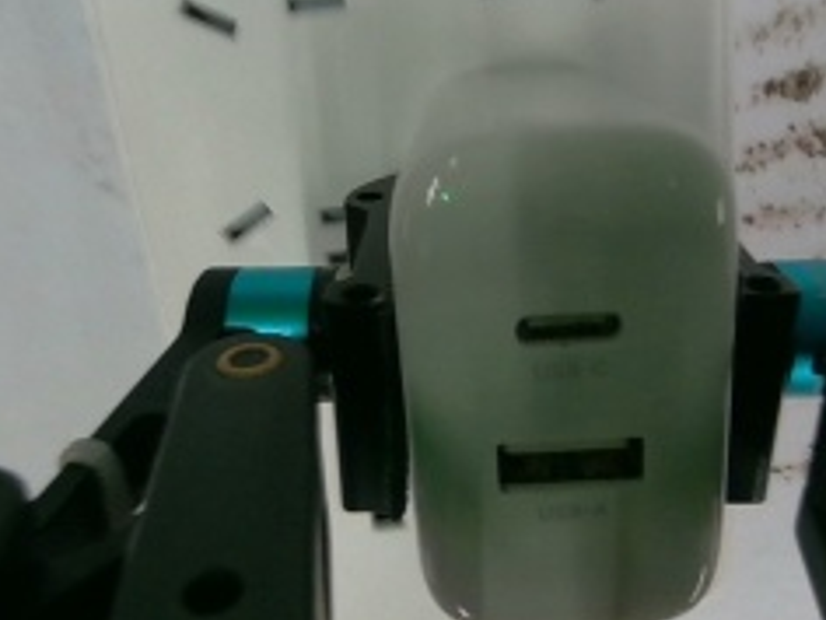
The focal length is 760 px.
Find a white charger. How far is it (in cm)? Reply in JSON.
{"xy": [565, 250], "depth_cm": 6.8}
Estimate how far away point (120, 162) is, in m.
0.135
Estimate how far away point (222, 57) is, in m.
0.102
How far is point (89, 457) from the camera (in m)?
0.067
